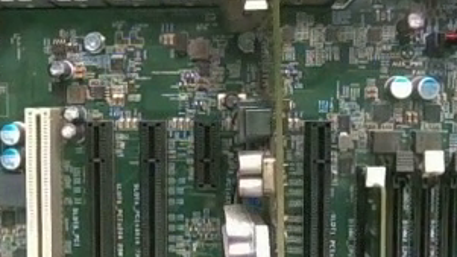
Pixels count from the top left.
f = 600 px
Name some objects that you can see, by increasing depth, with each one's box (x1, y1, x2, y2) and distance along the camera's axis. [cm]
silver blue capacitor: [411, 76, 440, 102]; 22.1 cm
silver blue capacitor: [0, 148, 23, 172]; 22.5 cm

